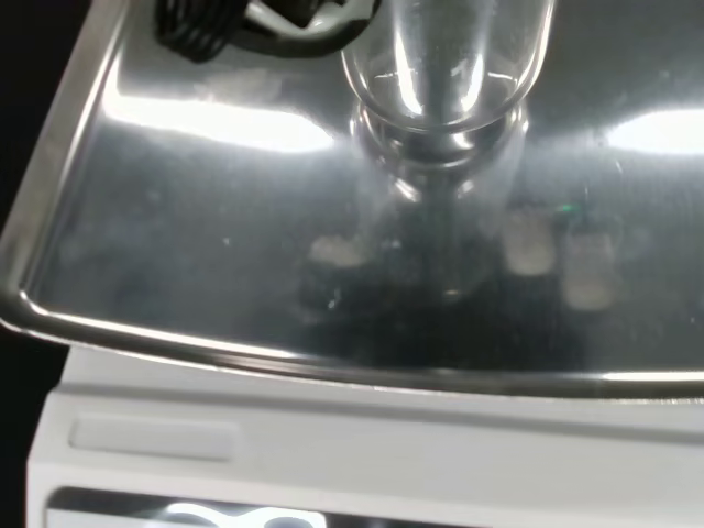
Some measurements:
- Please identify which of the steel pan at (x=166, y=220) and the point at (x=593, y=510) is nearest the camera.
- the point at (x=593, y=510)
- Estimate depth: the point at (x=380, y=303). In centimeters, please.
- 15.7 cm
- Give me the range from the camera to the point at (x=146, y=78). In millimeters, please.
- 194 mm
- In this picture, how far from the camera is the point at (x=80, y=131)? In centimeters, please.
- 18.6 cm
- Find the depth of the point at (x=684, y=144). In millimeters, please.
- 167 mm
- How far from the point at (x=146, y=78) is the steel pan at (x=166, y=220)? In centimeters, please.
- 4.8 cm
